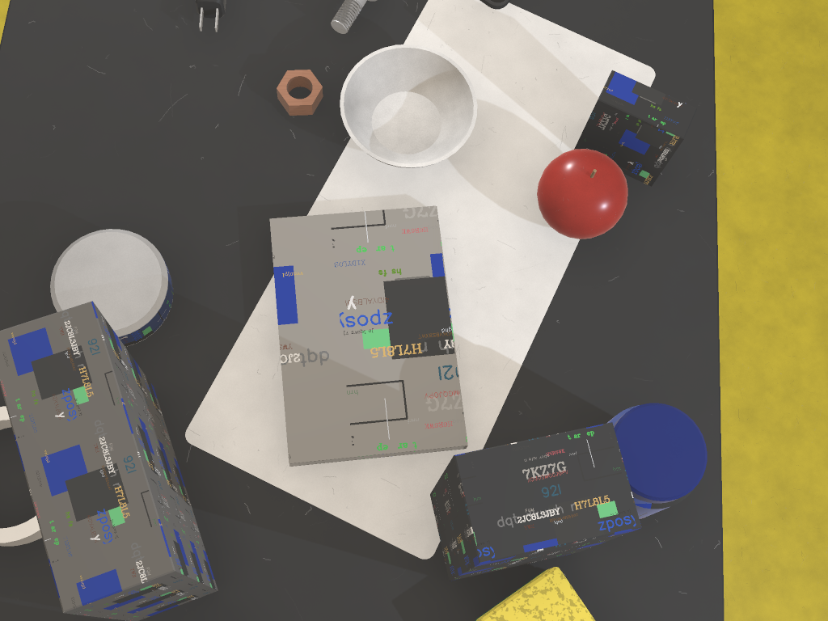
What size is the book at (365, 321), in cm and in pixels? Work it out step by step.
Real size ≈ 19.2 cm
Edge pixels: (356, 212), (378, 457)
Apparent size = sqrt((378 - 356)^2 + (457 - 212)^2) = 246 px
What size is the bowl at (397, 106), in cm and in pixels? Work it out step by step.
Real size ≈ 10.8 cm
Edge pixels: (340, 106), (476, 106)
Apparent size = 476 - 340 = 136 px
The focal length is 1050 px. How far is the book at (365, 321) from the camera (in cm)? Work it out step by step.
Distance from the camera = focal length * real size / apparent size = 1050 * 19.2 / 246 = 82.0 cm
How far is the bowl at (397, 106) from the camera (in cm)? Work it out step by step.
Distance from the camera = focal length * real size / apparent size = 1050 * 10.8 / 136 = 83.4 cm
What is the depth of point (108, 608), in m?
0.59
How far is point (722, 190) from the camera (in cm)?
183.9
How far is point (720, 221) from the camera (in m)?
1.82
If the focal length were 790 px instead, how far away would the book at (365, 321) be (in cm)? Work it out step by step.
Distance from the camera = focal length * real size / apparent size = 790 * 19.2 / 246 = 61.7 cm
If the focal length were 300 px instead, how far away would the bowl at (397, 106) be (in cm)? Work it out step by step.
Distance from the camera = focal length * real size / apparent size = 300 * 10.8 / 136 = 23.8 cm
